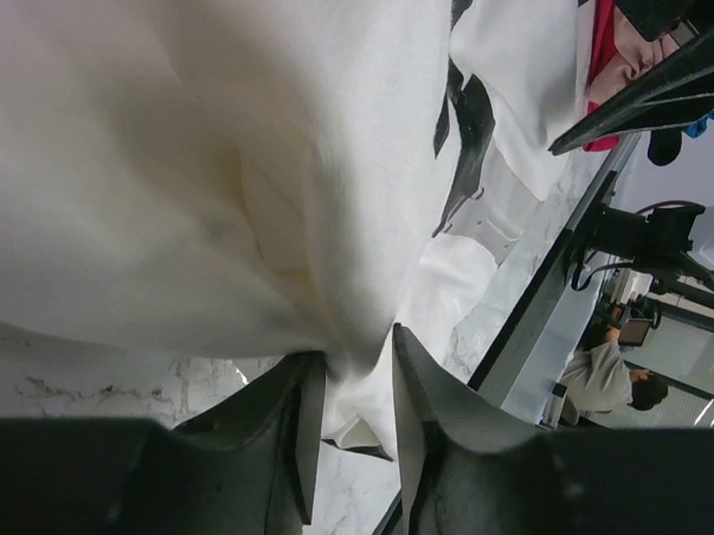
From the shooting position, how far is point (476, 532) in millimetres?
60

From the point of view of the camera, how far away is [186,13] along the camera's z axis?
85 millimetres

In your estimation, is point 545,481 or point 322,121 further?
point 322,121

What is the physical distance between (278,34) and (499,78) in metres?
0.161

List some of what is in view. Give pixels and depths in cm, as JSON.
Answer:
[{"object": "white t-shirt", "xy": [213, 159], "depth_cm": 10.5}]

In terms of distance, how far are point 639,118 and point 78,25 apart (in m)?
0.233

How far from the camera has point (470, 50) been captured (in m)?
0.193

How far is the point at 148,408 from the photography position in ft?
0.442

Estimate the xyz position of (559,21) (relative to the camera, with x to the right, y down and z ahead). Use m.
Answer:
(0.103, -0.125, 0.233)

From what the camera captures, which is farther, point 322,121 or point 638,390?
point 638,390

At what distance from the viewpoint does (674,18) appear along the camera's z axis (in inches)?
8.60

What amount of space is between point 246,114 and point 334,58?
0.022 m

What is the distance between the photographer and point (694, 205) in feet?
1.831

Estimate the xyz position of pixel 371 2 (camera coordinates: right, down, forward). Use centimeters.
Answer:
(0.3, -5.2, 9.1)

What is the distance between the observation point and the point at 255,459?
0.205ft

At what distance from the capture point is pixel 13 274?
86 millimetres

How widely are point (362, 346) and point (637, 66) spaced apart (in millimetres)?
382

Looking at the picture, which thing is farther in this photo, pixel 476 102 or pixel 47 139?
pixel 476 102
